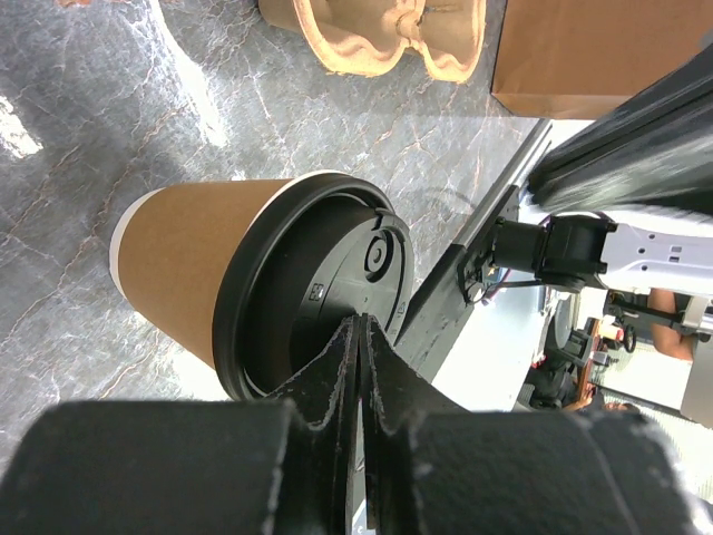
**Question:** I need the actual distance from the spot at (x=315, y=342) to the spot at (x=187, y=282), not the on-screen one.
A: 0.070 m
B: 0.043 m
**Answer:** B

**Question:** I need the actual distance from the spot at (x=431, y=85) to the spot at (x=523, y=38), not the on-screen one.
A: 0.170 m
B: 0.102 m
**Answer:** A

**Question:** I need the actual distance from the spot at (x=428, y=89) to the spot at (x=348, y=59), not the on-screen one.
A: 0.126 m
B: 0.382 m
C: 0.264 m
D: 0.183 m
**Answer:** D

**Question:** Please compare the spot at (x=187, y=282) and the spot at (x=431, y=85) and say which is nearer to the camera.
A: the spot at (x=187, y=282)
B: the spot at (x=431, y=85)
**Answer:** A

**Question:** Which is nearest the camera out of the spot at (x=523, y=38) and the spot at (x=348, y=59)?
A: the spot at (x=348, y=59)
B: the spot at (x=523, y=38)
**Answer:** A

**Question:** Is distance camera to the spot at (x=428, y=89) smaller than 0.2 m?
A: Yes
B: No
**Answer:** B

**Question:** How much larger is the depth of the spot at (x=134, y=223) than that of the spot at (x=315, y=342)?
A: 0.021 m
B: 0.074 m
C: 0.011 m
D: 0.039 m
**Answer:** D

